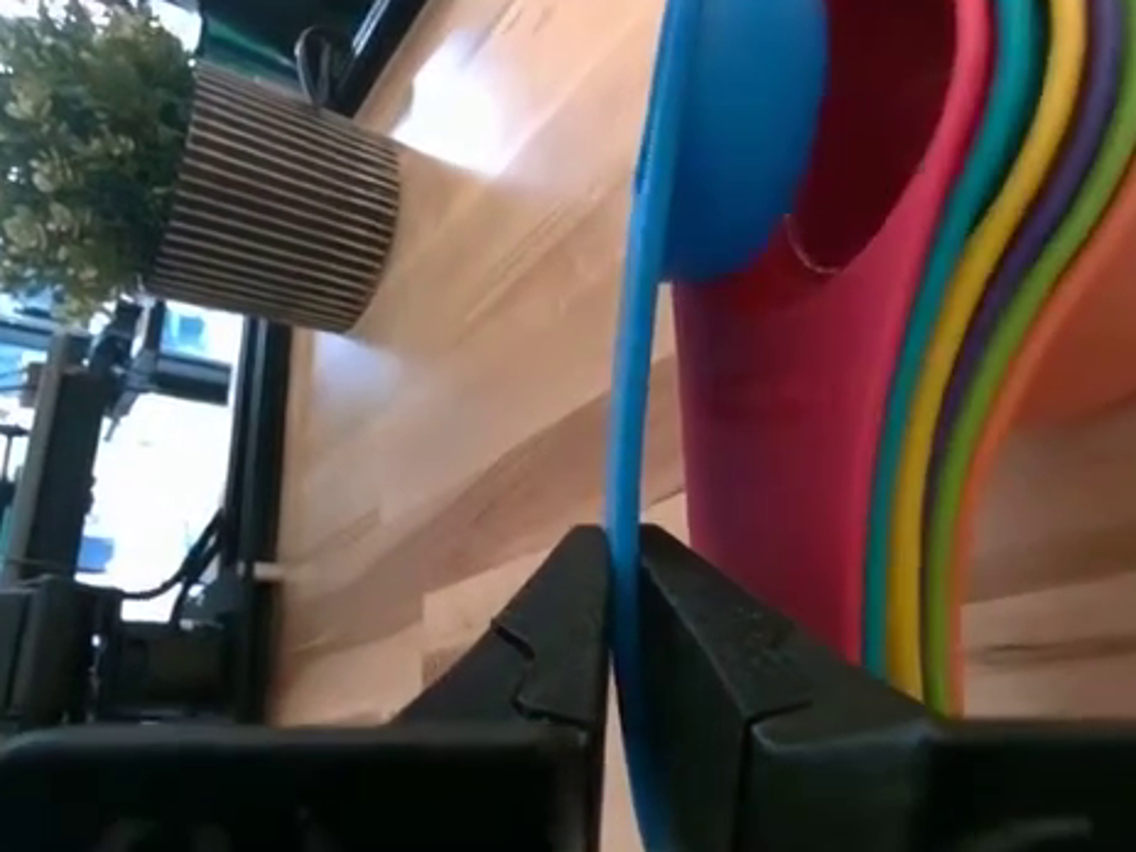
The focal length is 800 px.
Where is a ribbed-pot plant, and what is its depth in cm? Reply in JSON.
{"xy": [131, 173], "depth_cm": 38.4}
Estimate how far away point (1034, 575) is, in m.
0.147
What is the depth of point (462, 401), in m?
0.353
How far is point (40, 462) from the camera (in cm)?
86.2
